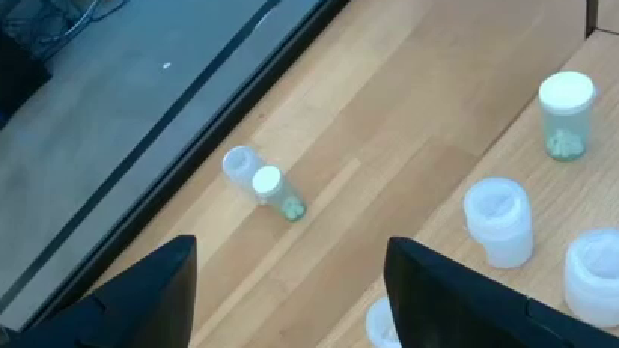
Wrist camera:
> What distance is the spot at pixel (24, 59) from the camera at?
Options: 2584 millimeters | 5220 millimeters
2584 millimeters
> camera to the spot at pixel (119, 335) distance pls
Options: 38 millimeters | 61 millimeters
61 millimeters
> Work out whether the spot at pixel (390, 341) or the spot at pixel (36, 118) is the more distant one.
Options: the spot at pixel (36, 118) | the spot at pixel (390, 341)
the spot at pixel (36, 118)
